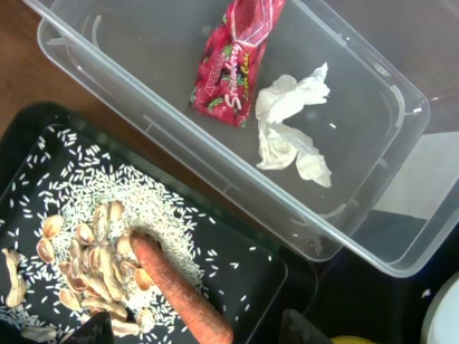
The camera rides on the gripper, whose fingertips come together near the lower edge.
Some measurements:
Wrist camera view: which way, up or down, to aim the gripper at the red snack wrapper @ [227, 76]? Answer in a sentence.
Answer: In image space, the end effector points at the red snack wrapper @ [227, 76] after moving up.
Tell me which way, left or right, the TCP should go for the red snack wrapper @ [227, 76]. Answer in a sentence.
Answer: To reach the red snack wrapper @ [227, 76], the hand has to go right.
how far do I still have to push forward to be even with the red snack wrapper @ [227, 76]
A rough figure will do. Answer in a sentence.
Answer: The approach-axis offset between the TCP and the red snack wrapper @ [227, 76] is 24 cm.
